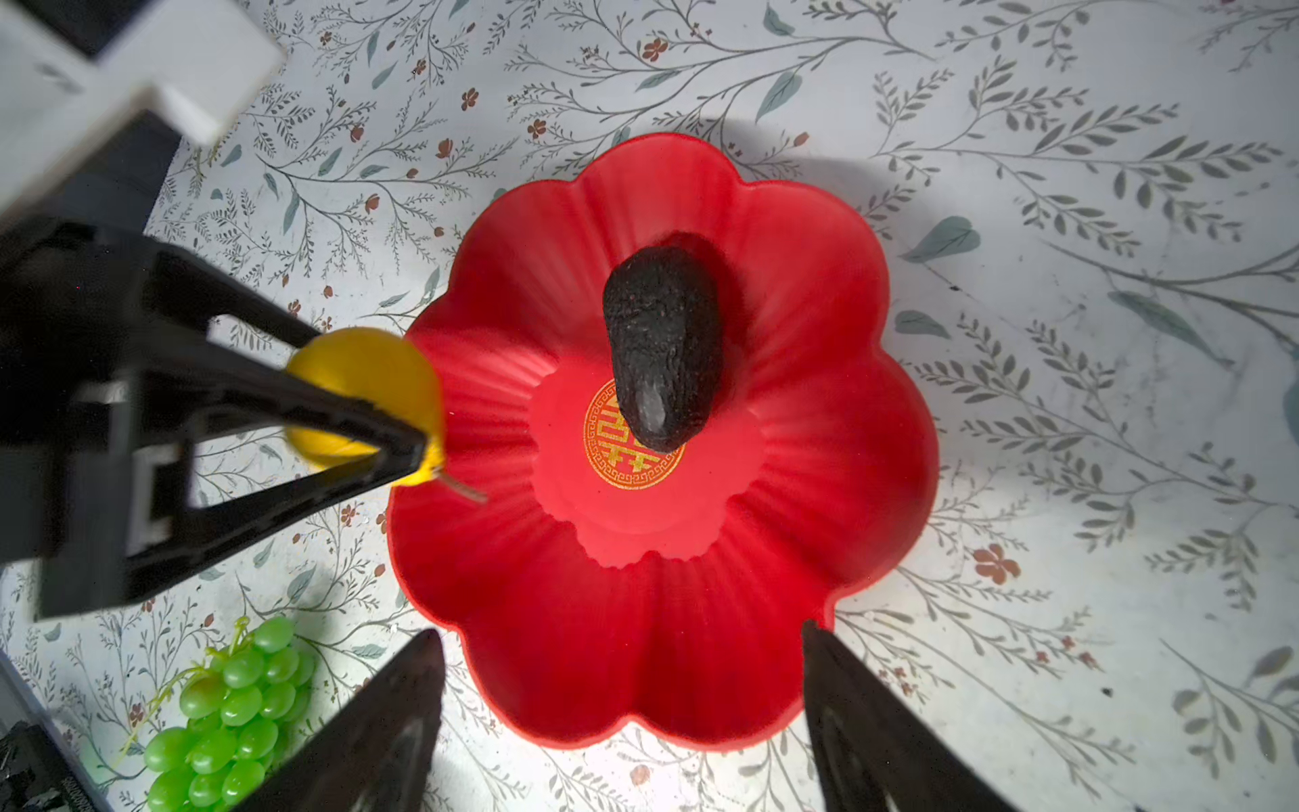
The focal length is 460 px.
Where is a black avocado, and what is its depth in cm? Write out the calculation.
Pixel: (660, 291)
Endpoints: (651, 247), (683, 442)
Size in pixels = √((683 - 651)² + (442 - 247)²) = 198 px
Actual size ≈ 8.5 cm
Distance from the camera = focal length · actual size / size in pixels = 460 · 8.5 / 198 = 19.7 cm
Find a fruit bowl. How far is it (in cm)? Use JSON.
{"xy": [638, 573], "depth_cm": 22.7}
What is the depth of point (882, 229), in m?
0.222
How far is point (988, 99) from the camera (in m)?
0.216
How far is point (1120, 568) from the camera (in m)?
0.170
